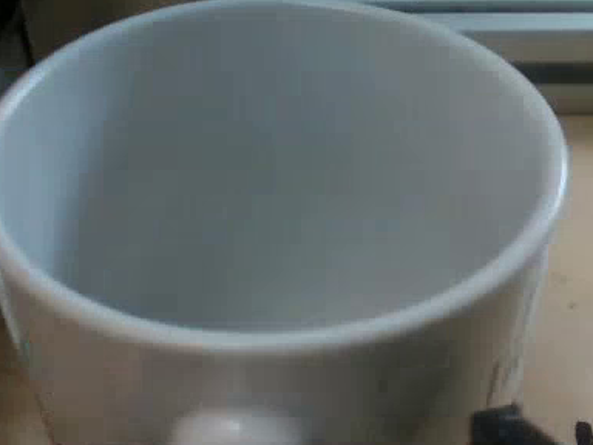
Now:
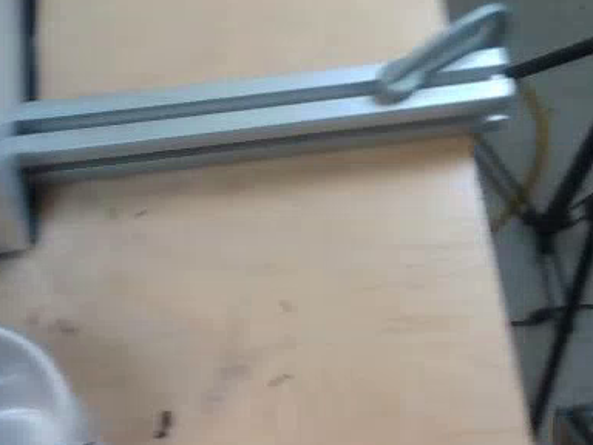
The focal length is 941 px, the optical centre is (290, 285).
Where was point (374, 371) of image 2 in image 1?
out of view
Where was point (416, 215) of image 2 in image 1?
out of view
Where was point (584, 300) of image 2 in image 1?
out of view
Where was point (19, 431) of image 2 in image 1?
hidden
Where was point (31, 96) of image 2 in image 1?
hidden
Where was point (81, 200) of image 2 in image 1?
hidden
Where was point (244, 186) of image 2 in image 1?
out of view
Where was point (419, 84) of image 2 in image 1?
out of view
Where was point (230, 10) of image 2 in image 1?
out of view
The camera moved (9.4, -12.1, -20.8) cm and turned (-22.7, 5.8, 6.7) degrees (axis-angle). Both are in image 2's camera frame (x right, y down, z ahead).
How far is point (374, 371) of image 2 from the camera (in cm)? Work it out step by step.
In image 1: out of view, so can't triangulate
Depth ≈ 43.6 cm
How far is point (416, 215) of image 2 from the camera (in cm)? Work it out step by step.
In image 1: out of view, so can't triangulate
Depth ≈ 47.0 cm
